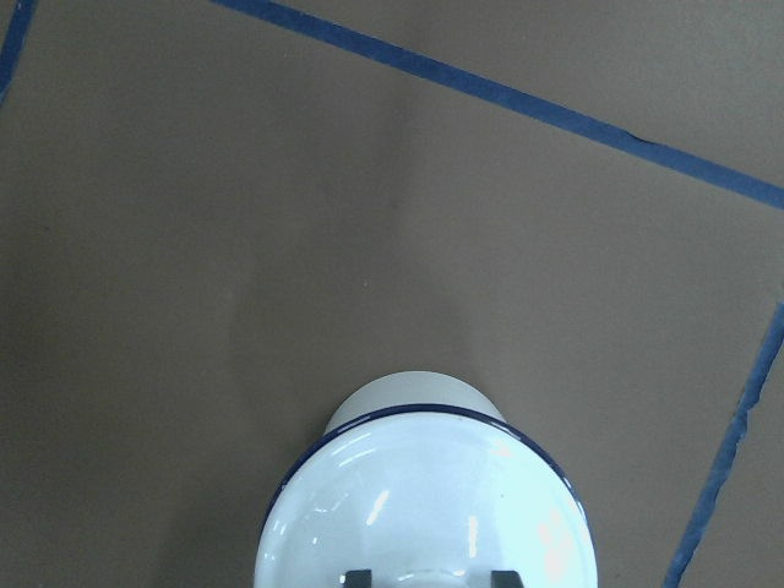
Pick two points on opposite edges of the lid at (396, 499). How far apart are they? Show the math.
Physical size: about 9.6 cm
Edges: (276, 499), (576, 499)
Apparent size = 576 - 276 = 300 px
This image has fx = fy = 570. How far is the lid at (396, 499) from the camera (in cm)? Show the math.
Distance = focal length * physical size / apparent size = 570 * 9.6 / 300 = 18.2 cm
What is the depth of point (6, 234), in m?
0.280
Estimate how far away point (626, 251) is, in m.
0.274
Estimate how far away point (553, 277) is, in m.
0.275
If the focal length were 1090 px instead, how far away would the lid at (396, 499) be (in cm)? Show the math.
Distance = focal length * physical size / apparent size = 1090 * 9.6 / 300 = 34.9 cm
